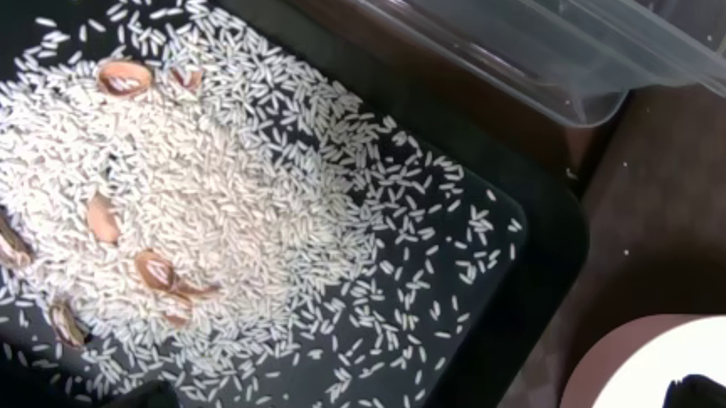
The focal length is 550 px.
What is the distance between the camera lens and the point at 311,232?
234 mm

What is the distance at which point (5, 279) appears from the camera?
0.230 m

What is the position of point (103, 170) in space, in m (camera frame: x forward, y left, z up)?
(0.229, 0.103, 0.013)

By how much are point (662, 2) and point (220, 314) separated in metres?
0.233

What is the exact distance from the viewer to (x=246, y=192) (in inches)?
9.12

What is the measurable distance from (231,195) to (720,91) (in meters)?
0.179

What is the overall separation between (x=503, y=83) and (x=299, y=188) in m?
0.098

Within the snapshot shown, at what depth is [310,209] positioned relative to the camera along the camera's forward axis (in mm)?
233

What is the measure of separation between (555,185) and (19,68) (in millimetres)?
212

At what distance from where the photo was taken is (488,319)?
23.7 cm

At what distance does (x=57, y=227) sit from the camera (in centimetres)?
22.9

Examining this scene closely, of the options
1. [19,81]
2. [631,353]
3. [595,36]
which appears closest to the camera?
[595,36]

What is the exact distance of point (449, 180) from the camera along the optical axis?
0.235m

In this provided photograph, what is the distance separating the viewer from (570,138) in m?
0.237

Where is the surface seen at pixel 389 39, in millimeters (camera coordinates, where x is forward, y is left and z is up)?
(231, -11, 69)

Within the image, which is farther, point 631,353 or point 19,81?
point 19,81

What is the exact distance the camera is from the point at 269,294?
234mm

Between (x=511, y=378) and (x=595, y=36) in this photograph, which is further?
(x=511, y=378)

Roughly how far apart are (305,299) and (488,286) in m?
0.080

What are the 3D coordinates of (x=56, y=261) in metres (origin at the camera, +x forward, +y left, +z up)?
(0.230, 0.122, -0.023)

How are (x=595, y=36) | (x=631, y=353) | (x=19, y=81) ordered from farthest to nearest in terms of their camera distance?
(x=19, y=81), (x=631, y=353), (x=595, y=36)

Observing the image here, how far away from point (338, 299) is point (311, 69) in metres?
0.097

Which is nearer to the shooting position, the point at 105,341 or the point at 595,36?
the point at 595,36
